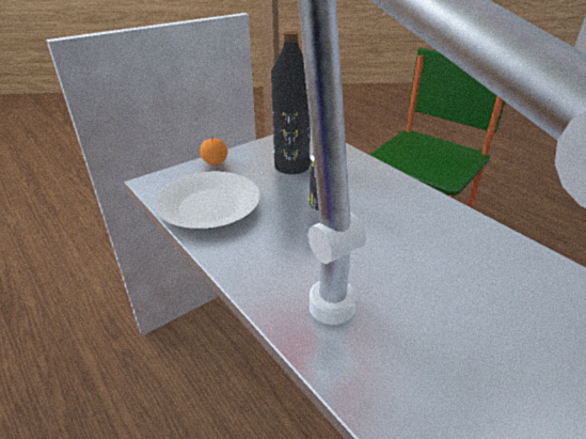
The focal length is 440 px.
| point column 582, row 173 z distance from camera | 8.3 inches |
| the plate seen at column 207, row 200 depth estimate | 37.6 inches |
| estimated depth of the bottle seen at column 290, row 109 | 37.6 inches |
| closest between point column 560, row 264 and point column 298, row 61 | point column 560, row 264 |
